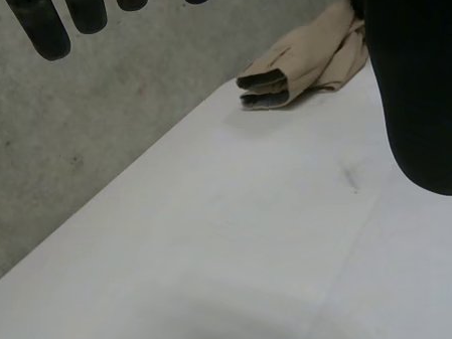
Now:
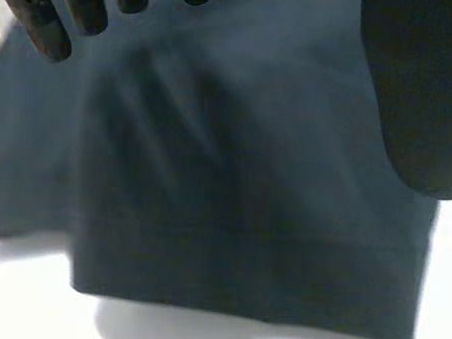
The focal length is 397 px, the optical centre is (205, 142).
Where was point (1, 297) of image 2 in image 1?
out of view
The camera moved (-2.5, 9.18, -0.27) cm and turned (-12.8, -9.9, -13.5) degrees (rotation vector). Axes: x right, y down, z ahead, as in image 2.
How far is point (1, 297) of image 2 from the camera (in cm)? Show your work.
Match in image 1: out of view, so can't triangulate
Estimated depth ≈ 26.6 cm
